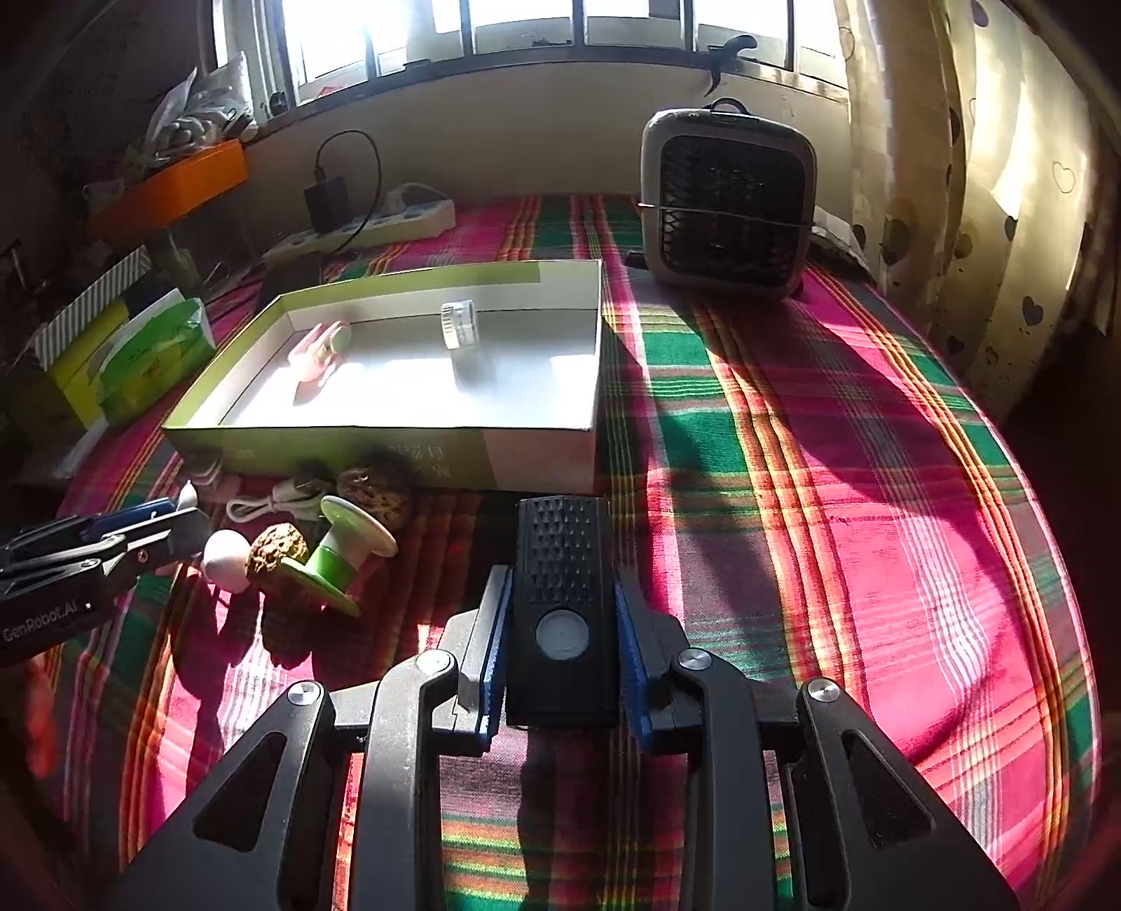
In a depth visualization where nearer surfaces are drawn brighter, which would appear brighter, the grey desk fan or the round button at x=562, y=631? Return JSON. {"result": "the round button"}
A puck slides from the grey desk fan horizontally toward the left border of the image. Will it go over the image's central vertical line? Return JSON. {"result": "yes"}
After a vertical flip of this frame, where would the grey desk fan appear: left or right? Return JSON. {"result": "right"}
